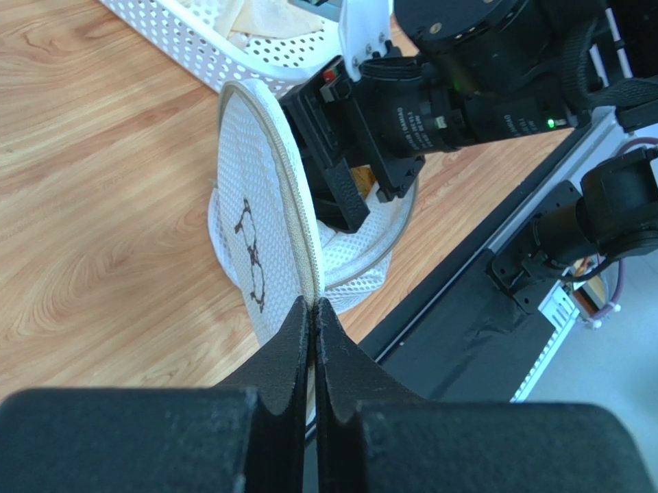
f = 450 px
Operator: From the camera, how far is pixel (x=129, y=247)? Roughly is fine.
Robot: 34 cm.
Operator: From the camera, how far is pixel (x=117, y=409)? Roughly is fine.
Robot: 3 cm.
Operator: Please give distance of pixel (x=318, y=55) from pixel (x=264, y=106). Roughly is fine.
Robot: 36 cm.
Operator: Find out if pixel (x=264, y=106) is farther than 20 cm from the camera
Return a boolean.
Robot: False
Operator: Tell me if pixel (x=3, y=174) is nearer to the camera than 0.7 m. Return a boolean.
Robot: True
